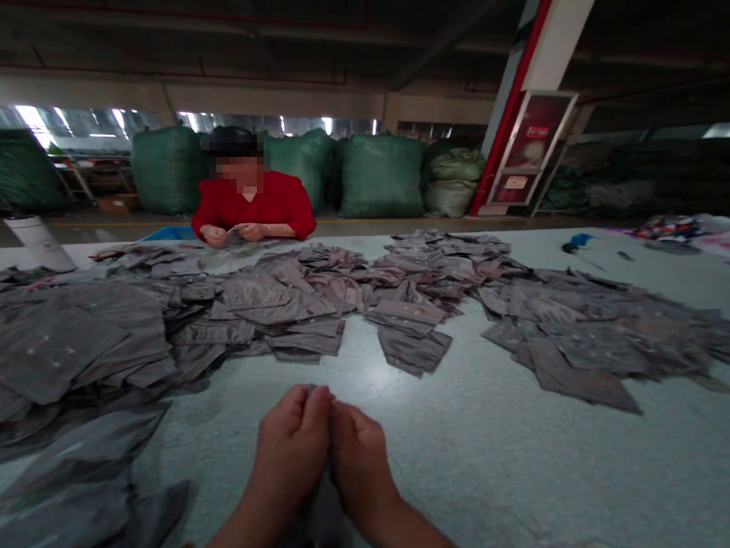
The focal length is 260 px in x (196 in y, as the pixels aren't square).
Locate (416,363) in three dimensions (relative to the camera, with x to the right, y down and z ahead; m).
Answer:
(0.092, 0.211, 0.475)

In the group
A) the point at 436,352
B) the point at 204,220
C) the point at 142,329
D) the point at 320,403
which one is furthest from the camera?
the point at 204,220

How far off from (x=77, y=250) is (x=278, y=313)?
3.547ft

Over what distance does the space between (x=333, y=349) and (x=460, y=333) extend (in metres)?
0.274

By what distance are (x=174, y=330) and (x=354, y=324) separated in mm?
332

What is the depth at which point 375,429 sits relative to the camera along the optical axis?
0.255 m

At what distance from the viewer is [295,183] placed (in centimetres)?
109.7

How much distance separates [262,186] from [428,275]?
832 mm

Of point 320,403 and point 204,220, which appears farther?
point 204,220

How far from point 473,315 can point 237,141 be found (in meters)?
1.085

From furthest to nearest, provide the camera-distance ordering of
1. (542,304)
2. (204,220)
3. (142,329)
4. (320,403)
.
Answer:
(204,220) > (542,304) > (142,329) > (320,403)

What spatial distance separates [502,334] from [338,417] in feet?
1.483

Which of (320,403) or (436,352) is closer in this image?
(320,403)

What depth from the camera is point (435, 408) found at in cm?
40.0

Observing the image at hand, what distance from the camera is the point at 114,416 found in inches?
13.04

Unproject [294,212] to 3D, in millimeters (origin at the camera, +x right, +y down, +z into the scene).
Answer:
(-296, -343, 1065)

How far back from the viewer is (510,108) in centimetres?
366.2

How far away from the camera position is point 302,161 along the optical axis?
12.153 ft

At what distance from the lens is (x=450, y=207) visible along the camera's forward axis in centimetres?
488.0

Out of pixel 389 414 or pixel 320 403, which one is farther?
pixel 389 414

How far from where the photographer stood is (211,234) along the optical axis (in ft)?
2.651

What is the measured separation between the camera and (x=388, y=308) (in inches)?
24.41

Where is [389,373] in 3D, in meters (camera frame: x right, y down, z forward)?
(0.042, 0.226, 0.456)
